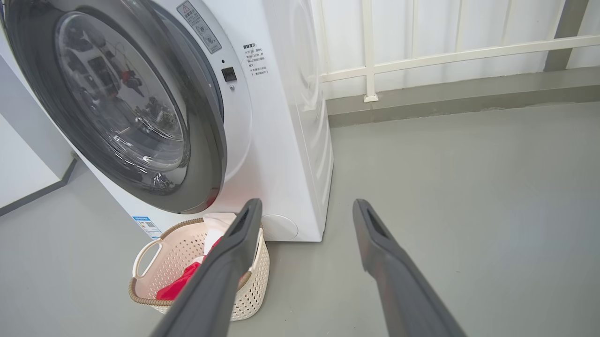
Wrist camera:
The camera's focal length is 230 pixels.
Estimate the true distance between the low grey kerb at x=468, y=100 and the surface at x=322, y=169. Roughly is fine. Spell it out.
Eight hundred nine millimetres
How much more depth does the low grey kerb at x=468, y=100 have than the surface at x=511, y=200? Roughly is fine. Spell it out.
Four hundred eight millimetres
Distance of the white railing at x=368, y=46 from the lens? Roughly is fine. Spell it out.
One thousand fifty-seven millimetres
How much more depth does the surface at x=366, y=134 have than the surface at x=116, y=156? Roughly is fine. Spell it out.
Five hundred forty millimetres
Would you say the surface at x=260, y=83 or the surface at x=322, y=169 is farther from the camera?
The surface at x=322, y=169
Depth reading at the surface at x=426, y=128? Roughly is fine. Spell it out.
Nine hundred eighty-one millimetres
What is the depth value of the surface at x=153, y=172? Roughly is fine. Spell it out.
Five hundred nine millimetres
